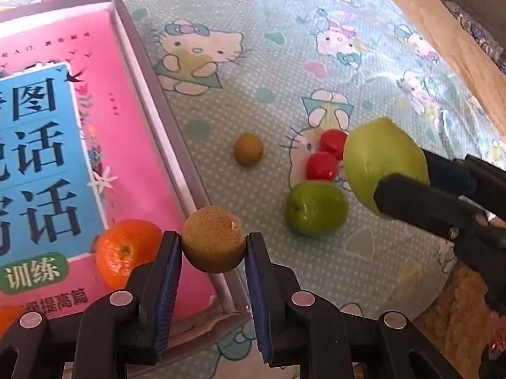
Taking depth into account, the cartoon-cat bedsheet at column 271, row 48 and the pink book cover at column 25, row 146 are 27.0 centimetres apart.
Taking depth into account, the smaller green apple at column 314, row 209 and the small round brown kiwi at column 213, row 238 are 11.6 centimetres apart.
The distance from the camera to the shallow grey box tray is 22.3 centimetres.
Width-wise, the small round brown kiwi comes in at 2.4 centimetres.
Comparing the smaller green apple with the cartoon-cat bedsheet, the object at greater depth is the cartoon-cat bedsheet.
